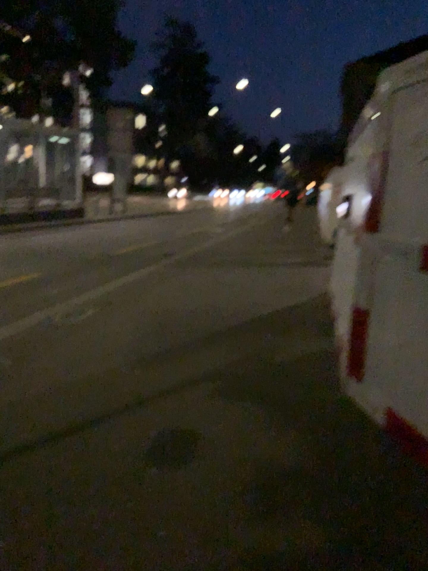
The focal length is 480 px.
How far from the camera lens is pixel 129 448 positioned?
2486 mm

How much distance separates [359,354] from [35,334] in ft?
9.19

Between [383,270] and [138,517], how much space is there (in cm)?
196

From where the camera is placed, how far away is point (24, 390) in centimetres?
313

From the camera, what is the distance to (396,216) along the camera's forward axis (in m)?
2.84

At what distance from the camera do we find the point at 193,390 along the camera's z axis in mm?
3264

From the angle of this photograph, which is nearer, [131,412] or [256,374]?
[131,412]

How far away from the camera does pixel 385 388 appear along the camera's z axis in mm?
2900

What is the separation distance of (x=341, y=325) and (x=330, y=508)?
2.45 meters

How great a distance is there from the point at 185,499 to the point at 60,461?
2.21 feet

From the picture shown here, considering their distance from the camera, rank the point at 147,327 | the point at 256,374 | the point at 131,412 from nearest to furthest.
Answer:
1. the point at 131,412
2. the point at 256,374
3. the point at 147,327

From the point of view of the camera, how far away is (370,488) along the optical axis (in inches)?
88.1

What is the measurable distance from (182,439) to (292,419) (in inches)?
28.3

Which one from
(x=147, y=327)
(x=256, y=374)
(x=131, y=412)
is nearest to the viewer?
(x=131, y=412)

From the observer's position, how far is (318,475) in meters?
2.34

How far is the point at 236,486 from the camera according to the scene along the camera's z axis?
2223mm

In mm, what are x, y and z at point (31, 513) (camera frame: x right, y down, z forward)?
(-750, 963, 1976)

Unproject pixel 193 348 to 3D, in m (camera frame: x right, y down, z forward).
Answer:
(-0.17, 0.59, 4.13)

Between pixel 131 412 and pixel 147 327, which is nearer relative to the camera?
pixel 131 412

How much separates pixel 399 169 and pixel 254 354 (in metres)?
1.91

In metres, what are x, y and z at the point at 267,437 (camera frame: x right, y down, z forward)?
(0.30, 0.89, 2.69)

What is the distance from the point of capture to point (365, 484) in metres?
2.27
